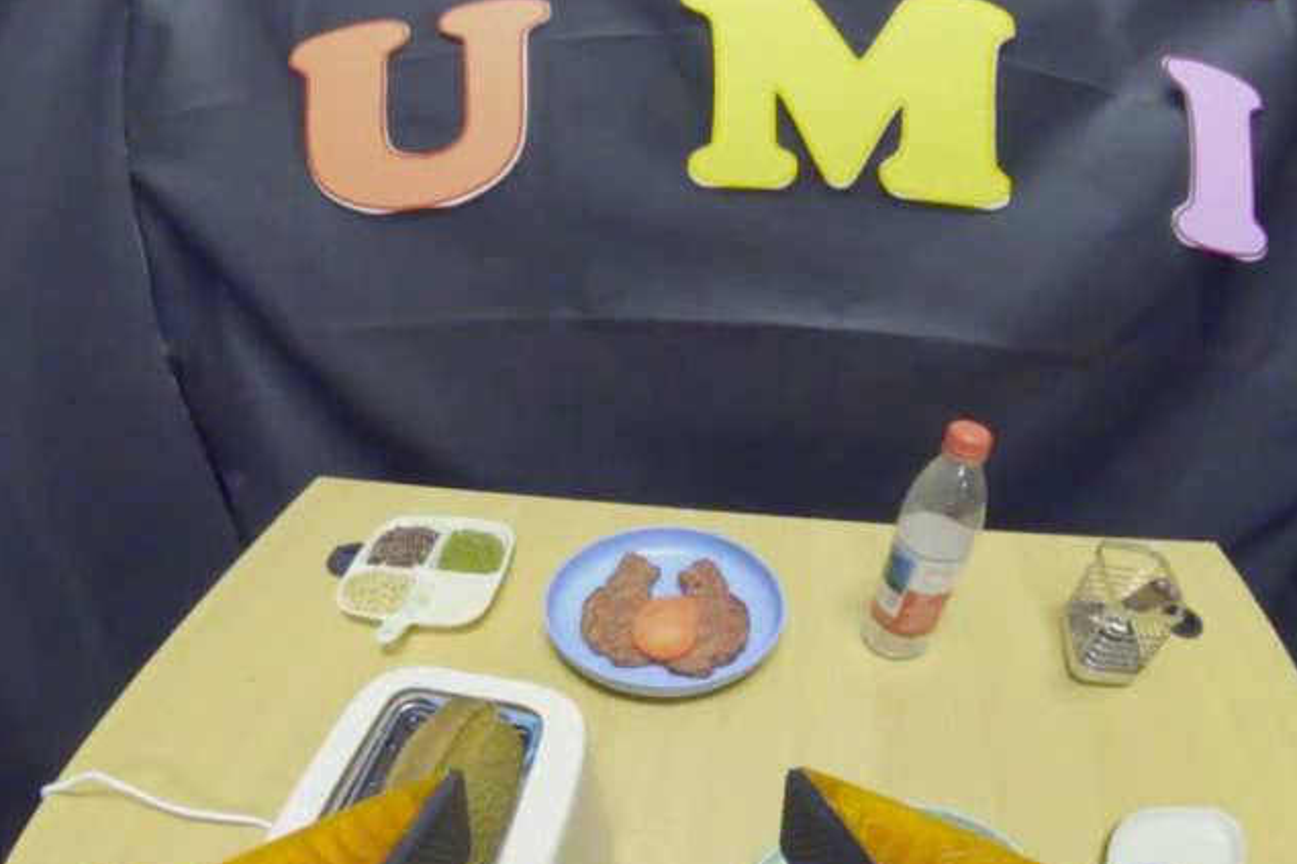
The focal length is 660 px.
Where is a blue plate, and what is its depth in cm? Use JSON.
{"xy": [673, 544], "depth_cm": 62.5}
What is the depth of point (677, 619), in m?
0.528
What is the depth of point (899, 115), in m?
0.526
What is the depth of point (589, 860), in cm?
29.3
